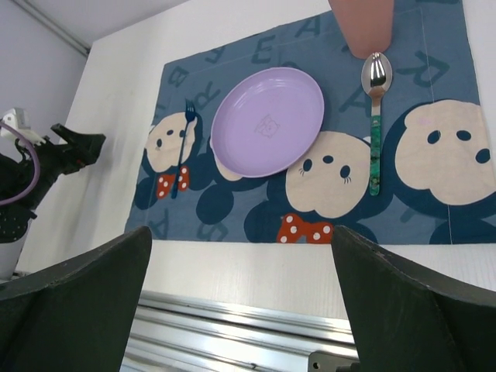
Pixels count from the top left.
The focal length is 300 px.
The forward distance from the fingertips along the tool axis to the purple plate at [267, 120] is 34cm.
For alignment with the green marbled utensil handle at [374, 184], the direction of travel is right.
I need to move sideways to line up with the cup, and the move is 16cm right.
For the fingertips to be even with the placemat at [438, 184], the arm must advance 16cm.
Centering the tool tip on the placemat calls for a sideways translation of 23cm right.
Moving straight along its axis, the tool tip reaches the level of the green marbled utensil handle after 18cm.
